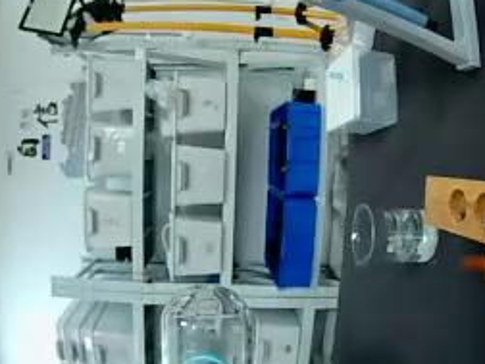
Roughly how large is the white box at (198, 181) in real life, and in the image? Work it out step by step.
Physical span: about 24.3 cm
Endpoints: (198, 147), (198, 203)
Apparent span = 203 - 147 = 56 px
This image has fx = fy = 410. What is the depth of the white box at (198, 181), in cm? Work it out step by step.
Depth = focal length * physical span / apparent span = 410 * 24.3 / 56 = 177.9 cm
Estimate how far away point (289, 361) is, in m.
2.018
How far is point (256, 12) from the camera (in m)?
1.732
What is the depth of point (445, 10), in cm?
32.5
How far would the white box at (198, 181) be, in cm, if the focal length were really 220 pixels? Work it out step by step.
Depth = focal length * physical span / apparent span = 220 * 24.3 / 56 = 95.5 cm
